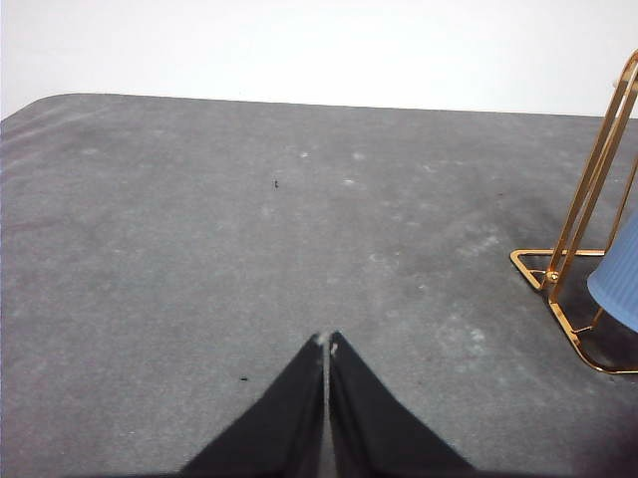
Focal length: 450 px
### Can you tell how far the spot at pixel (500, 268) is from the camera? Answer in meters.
Relative to the camera, the spot at pixel (500, 268) sits at a depth of 0.366 meters.

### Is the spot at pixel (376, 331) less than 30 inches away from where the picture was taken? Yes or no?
Yes.

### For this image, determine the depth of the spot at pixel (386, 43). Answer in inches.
The depth of the spot at pixel (386, 43) is 26.1 inches.

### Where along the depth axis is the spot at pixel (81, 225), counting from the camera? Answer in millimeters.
The spot at pixel (81, 225) sits 382 millimeters from the camera.

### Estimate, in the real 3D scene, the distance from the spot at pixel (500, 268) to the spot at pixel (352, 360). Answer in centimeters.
The 3D distance between the spot at pixel (500, 268) and the spot at pixel (352, 360) comes to 29.6 centimeters.

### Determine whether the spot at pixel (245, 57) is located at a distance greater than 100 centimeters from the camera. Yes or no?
No.

